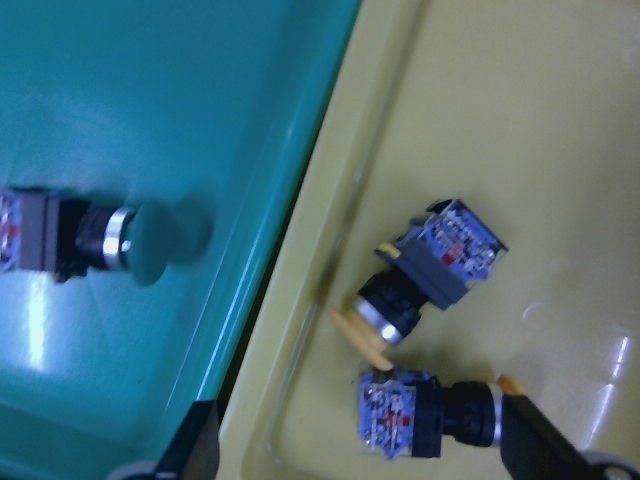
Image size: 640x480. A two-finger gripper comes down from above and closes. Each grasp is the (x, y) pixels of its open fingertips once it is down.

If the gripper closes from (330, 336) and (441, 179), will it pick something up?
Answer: Yes

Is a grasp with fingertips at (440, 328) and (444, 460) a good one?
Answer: Yes

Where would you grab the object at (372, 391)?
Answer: [[339, 347], [507, 256]]

